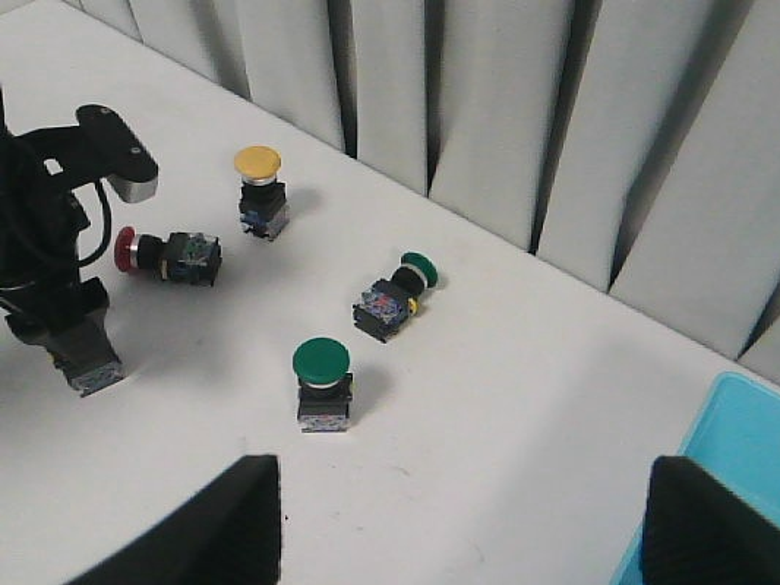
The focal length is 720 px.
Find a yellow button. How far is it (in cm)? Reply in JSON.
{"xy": [255, 161], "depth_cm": 60.0}
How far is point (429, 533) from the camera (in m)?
0.500
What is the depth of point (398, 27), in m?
0.572
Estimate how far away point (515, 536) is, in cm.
50.6
